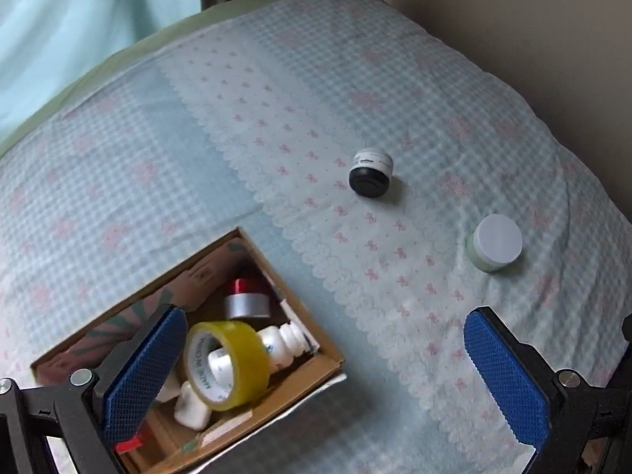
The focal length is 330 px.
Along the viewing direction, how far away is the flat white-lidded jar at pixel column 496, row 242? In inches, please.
roughly 15.2 in
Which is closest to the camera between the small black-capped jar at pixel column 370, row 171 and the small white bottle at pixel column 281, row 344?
the small white bottle
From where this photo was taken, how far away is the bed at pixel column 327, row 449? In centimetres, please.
roughly 31.0 cm
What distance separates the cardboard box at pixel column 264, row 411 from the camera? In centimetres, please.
roughly 25.8 cm
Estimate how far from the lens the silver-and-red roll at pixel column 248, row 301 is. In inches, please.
roughly 13.2 in
